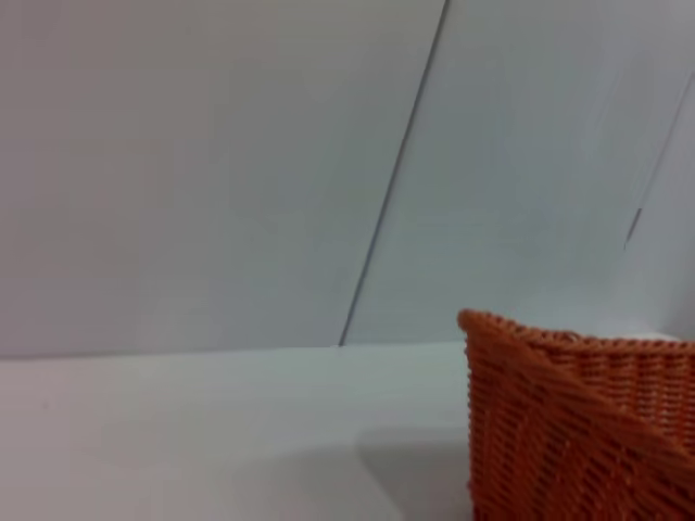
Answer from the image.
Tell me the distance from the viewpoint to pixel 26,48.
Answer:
15.1 in.
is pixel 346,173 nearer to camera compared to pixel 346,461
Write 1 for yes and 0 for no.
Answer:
0
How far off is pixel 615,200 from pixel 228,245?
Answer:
16.0 in.
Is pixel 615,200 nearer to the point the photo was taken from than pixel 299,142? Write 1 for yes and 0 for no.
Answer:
0
